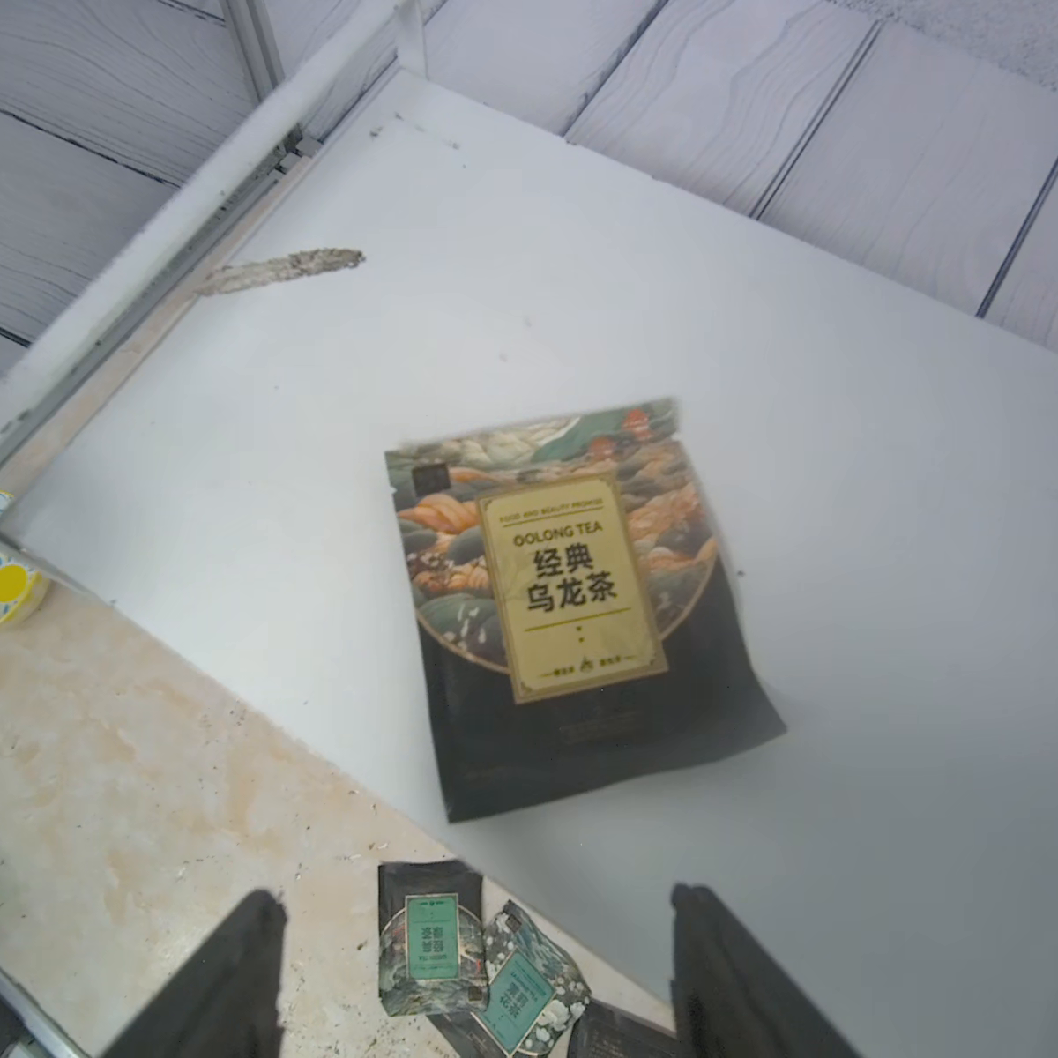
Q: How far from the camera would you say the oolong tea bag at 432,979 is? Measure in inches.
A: About 16.2 inches.
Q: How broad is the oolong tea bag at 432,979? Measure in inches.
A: About 2.8 inches.
